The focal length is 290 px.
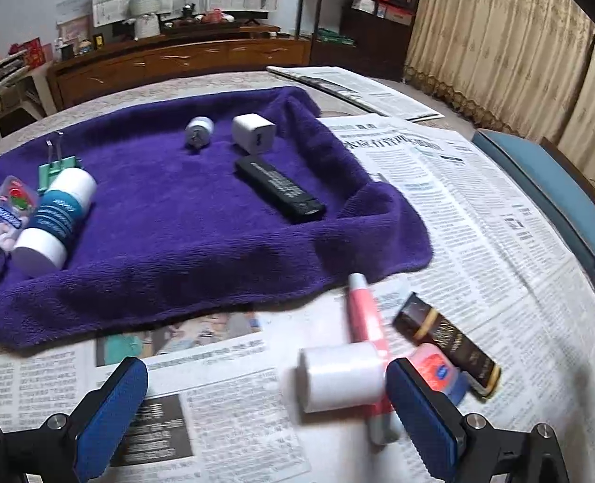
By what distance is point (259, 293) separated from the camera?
0.14 m

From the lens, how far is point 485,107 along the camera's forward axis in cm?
172.8

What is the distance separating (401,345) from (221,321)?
0.10 m

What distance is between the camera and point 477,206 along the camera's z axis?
0.799ft

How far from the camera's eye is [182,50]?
145.7 cm

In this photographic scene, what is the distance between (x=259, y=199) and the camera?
192 millimetres

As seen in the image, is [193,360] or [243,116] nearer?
[193,360]

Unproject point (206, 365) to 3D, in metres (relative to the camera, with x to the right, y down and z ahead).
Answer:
(-0.041, 0.055, 0.117)

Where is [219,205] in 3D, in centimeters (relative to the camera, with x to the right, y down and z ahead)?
(-5.0, -2.4, 18.4)

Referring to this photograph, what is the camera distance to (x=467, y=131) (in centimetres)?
174.2

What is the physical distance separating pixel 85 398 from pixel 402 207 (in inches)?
6.99

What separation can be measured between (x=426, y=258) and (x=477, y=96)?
240.1 cm

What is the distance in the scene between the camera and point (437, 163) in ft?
0.93

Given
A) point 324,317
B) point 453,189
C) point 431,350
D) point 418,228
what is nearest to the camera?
point 431,350

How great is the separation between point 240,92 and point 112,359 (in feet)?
0.84

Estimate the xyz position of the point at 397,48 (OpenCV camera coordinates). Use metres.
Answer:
(0.943, -1.771, 2.075)

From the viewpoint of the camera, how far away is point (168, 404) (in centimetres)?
10.1

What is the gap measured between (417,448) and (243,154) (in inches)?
8.98

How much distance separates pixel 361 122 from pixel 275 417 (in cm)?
31.3

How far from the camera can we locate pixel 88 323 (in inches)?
4.25

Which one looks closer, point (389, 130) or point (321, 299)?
point (321, 299)

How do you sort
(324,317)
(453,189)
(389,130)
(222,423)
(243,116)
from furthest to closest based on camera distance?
(389,130)
(453,189)
(243,116)
(324,317)
(222,423)

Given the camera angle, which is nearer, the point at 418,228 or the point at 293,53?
the point at 418,228
